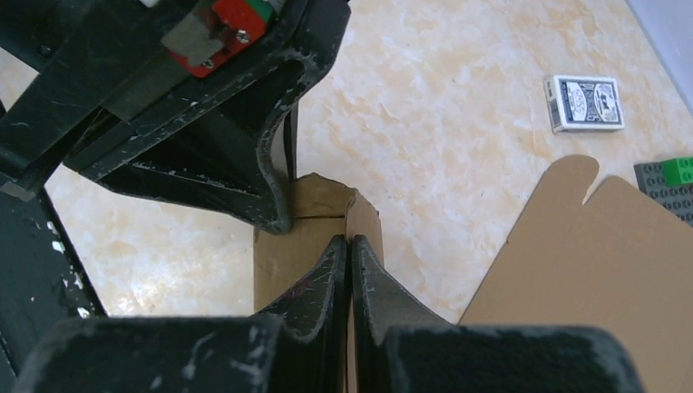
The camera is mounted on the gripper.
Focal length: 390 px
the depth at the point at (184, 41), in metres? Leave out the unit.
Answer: 0.066
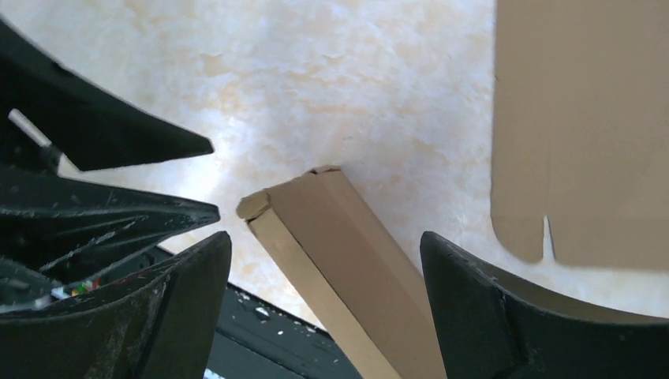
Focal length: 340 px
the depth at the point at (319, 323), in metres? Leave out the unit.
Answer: 0.429
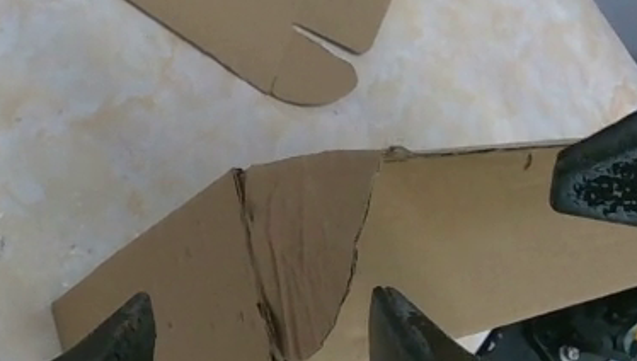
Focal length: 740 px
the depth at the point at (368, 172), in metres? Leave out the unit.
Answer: 0.171
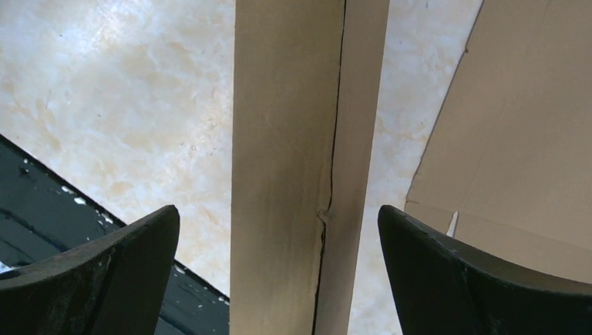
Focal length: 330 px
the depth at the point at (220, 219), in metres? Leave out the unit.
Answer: 0.352
